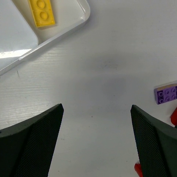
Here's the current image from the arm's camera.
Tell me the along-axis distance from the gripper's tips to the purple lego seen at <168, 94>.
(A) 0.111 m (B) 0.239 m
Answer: (A)
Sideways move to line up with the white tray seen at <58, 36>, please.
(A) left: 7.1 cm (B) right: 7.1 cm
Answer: (A)
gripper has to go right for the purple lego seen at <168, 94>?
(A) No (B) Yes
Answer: (B)
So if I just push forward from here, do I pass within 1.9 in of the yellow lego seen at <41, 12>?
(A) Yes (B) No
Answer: (B)
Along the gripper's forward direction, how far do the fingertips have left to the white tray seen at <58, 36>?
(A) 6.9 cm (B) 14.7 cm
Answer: (B)
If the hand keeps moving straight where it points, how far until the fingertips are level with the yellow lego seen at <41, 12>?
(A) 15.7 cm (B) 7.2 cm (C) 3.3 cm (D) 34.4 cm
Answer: (A)
